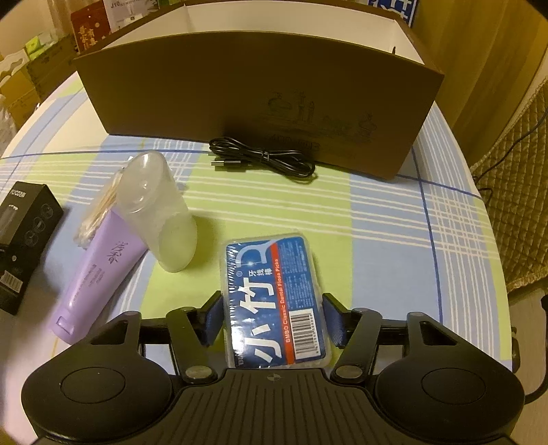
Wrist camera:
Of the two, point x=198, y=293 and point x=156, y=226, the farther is point x=198, y=293.
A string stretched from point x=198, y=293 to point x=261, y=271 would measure 6.5 cm.
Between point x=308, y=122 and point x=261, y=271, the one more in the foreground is point x=261, y=271.
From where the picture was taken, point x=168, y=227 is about 14.6 cm away.
